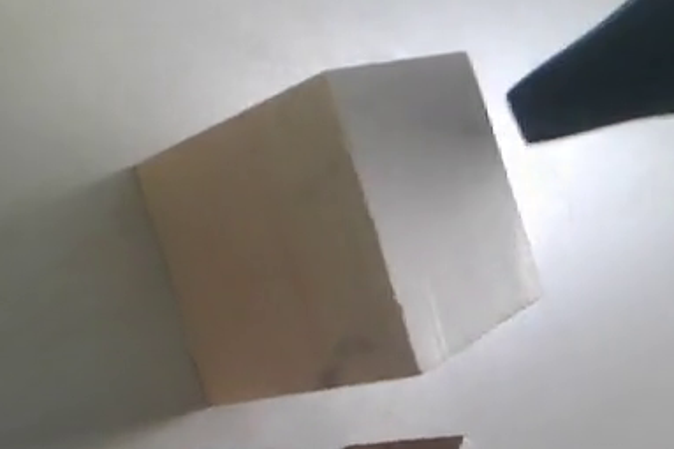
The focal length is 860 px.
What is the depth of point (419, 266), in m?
0.220
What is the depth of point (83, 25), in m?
0.270
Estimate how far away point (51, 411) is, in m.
0.235
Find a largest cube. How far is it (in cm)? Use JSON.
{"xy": [344, 242], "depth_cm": 21.9}
